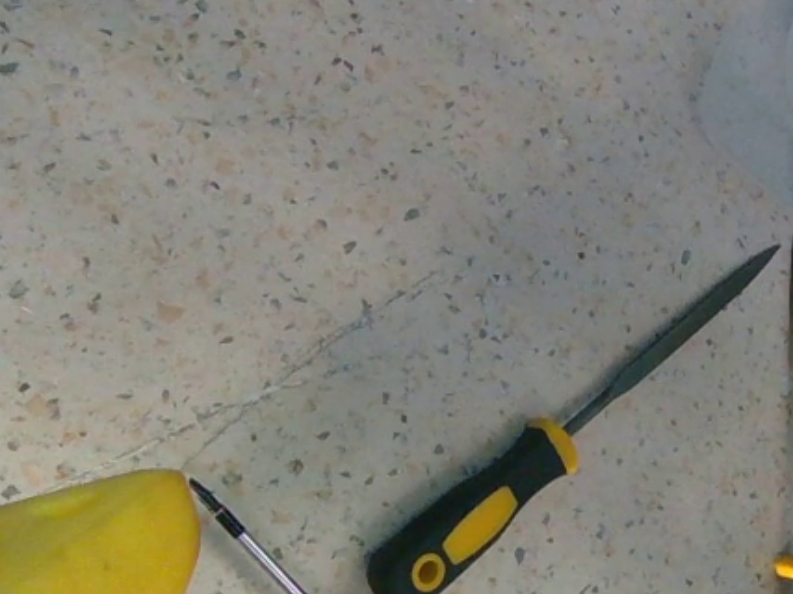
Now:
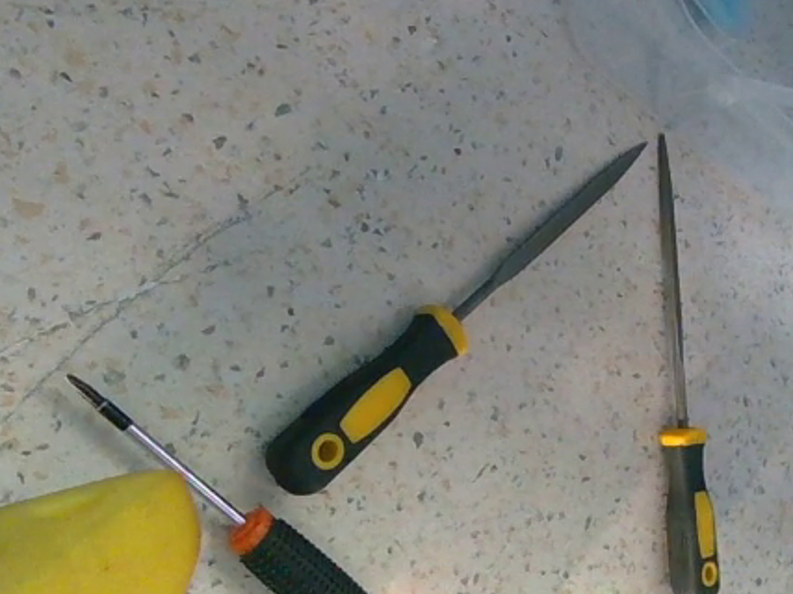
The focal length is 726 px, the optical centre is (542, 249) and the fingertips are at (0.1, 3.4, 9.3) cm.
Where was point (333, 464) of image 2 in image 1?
[432, 587]
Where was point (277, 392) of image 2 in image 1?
[384, 500]
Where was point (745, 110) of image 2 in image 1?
out of view
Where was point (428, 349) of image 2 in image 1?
[537, 467]
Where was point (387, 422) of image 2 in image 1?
[490, 543]
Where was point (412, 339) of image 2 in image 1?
[521, 454]
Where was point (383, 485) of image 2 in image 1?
out of view
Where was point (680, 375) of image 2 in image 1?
out of view
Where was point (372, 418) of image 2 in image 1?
[475, 539]
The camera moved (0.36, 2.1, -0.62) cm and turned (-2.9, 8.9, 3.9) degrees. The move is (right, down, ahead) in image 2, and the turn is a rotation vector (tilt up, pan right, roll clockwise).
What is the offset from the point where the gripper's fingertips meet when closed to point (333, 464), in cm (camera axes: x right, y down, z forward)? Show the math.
Match in image 1: (432, 587)
Lens distortion: small
Without the rotation = (432, 587) rotated by (2.9, -8.9, -3.9) degrees = (340, 564)
Shift in y = 564 − 464 = 100 px
Pixels from centre = 564 − 249 = 315 px
Depth = (focal length × move down − pixels from centre × move ahead) / shift = (726 × 2.1 − 315 × (-0.62)) / 100 = (1524.6 − (-195.3)) / 100 = 1719.9 / 100 = 17.2 cm
Right of the camera = (x − centre x) × depth / focal length = (333 − 542) × 17.2 / 726 = -5.0 cm
Down from the camera = (y − centre y) × depth / focal length = (464 − 249) × 17.2 / 726 = 5.1 cm
From the fingertips = (right, down, depth) − fingertips = (-5.0, 5.1, 17.2) − (0.1, 3.4, 9.3) = (-5.1, 1.7, 7.9) cm
Is that point where the fingertips would close? no
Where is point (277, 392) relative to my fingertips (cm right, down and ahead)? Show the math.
Match in image 1: (384, 500)
Lens distortion: small
Without the rotation = (384, 500) rotated by (2.9, -8.9, -3.9) degrees = (282, 484)
Shift in y = 484 − 392 = 92 px
Pixels from centre = 484 − 249 = 235 px
Depth = (focal length × move down − pixels from centre × move ahead) / shift = (726 × 2.1 − 235 × (-0.62)) / 92 = (1524.6 − (-145.7)) / 92 = 1670.3 / 92 = 18.2 cm
Right of the camera = (x − centre x) × depth / focal length = (277 − 542) × 18.2 / 726 = -6.6 cm
Down from the camera = (y − centre y) × depth / focal length = (392 − 249) × 18.2 / 726 = 3.6 cm
From the fingertips = (right, down, depth) − fingertips = (-6.6, 3.6, 18.2) − (0.1, 3.4, 9.3) = (-6.7, 0.2, 8.9) cm
Is that point where the fingertips would close? no
